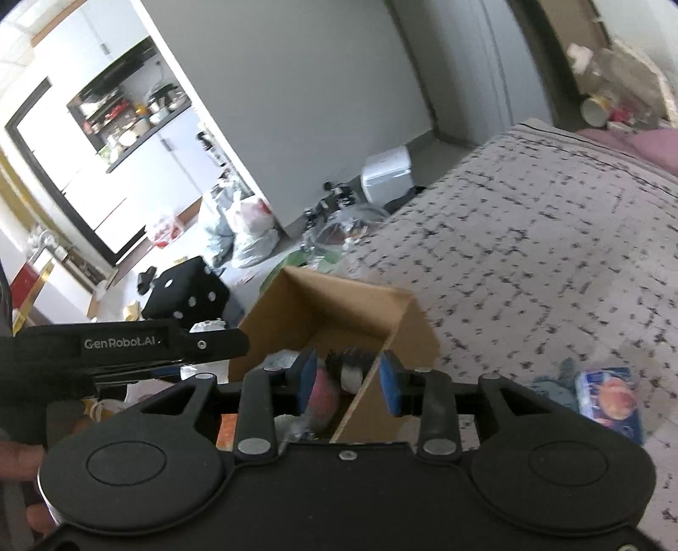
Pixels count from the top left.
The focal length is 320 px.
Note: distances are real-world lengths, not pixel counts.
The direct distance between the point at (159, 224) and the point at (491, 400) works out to 241.3 cm.
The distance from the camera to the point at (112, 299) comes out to 198.5 cm.
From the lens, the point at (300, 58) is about 100.6 cm away.
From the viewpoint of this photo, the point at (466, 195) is 40.0 cm away.
